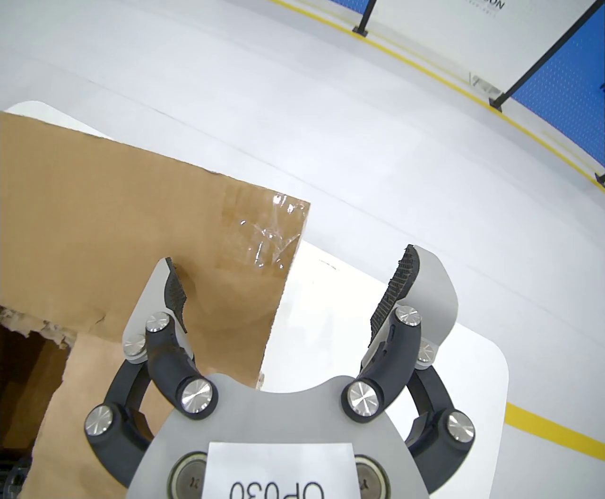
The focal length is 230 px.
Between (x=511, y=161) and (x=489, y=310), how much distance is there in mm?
1375

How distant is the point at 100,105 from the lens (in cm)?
117.0

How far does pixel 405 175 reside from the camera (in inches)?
54.65

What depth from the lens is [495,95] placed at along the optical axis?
1.923 metres

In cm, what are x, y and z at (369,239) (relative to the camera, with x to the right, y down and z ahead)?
(40.7, -1.1, 116.3)

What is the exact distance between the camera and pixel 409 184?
1.365m

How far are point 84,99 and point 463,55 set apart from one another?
2.823m

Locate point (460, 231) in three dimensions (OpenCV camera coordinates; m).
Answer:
(1.029, -0.062, 1.311)

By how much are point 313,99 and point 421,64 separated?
1329 millimetres

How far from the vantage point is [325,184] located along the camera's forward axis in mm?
1240

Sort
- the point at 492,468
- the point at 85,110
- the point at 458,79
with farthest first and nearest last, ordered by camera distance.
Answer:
the point at 458,79 → the point at 85,110 → the point at 492,468

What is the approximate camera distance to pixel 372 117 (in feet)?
5.013

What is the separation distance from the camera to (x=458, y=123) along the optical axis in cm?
171.5

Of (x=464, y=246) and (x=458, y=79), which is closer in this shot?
(x=464, y=246)

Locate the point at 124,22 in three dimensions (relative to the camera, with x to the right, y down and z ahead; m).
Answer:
(-1.137, -1.522, 1.445)

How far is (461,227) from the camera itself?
1323 mm

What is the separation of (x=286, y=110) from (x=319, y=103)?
0.257 m

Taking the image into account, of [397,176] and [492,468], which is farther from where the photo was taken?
[397,176]

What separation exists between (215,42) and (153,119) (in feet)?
2.718

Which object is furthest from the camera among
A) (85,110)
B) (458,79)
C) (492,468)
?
(458,79)

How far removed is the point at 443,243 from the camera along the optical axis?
1251 mm

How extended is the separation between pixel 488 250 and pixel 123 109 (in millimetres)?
2228

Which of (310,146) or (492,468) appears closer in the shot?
(492,468)
